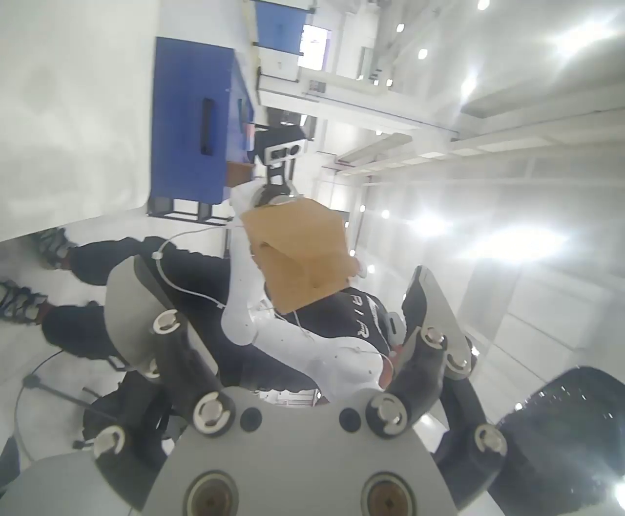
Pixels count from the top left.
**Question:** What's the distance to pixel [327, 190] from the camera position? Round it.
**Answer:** Approximately 750 cm.

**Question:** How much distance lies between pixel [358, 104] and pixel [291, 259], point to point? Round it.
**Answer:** It comes to 633 cm.

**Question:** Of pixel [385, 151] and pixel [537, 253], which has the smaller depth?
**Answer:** The nearer one is pixel [537, 253].

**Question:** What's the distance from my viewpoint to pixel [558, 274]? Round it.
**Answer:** 359 cm or so.

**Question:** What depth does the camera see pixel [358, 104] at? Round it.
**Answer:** It's 528 cm away.

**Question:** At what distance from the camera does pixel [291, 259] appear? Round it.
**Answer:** It's roughly 20 cm from the lens.

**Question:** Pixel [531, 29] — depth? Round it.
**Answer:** Looks like 291 cm.

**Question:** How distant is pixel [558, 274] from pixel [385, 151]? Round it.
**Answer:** It comes to 495 cm.

